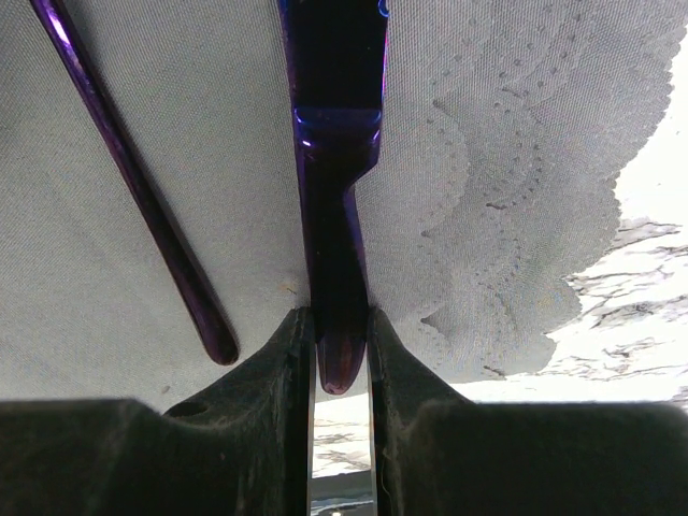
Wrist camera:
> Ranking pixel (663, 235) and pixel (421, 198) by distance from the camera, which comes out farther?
pixel (663, 235)
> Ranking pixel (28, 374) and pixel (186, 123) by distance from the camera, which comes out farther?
pixel (28, 374)
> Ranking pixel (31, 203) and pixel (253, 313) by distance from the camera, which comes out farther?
pixel (253, 313)
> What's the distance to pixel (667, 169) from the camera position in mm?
138
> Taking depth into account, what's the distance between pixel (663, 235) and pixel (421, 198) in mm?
98
